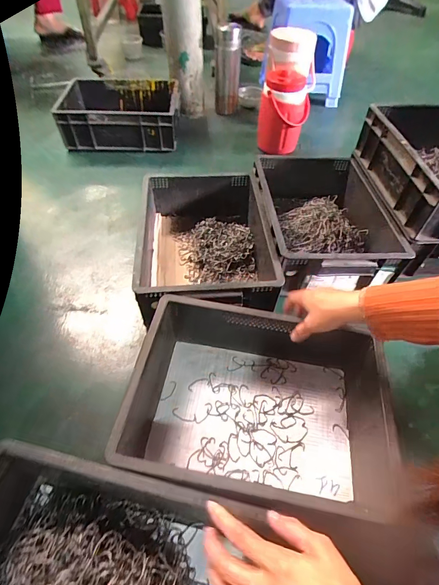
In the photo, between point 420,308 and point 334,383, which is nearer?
point 420,308

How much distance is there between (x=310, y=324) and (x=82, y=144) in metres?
0.904

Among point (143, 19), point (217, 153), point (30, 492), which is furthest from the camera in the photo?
point (143, 19)

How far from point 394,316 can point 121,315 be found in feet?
1.574

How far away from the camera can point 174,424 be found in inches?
19.84

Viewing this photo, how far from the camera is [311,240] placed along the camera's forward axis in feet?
2.343

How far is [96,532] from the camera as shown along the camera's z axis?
0.369 metres

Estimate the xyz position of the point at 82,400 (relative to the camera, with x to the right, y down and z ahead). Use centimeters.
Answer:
(-22.7, 17.9, 55.3)

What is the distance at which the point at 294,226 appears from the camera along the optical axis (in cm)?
75.4

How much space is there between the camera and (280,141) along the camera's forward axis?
39.93 inches

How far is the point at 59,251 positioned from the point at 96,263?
0.334 feet

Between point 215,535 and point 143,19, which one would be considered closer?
point 215,535

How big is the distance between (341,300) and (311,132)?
947 millimetres

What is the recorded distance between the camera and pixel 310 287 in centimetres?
65.5

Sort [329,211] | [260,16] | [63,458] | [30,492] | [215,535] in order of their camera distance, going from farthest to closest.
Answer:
[260,16] → [329,211] → [30,492] → [63,458] → [215,535]

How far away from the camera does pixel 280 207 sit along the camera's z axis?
2.777 feet

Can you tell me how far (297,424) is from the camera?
1.692 feet

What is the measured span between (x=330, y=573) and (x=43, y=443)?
0.434m

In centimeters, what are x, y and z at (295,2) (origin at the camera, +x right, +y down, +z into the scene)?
(25.9, -99.0, 113.7)

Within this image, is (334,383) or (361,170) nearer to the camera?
(334,383)

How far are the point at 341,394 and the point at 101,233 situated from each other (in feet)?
2.027

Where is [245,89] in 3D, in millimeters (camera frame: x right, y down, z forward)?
(95, -738, 1209)

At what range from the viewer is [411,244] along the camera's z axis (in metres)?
0.643
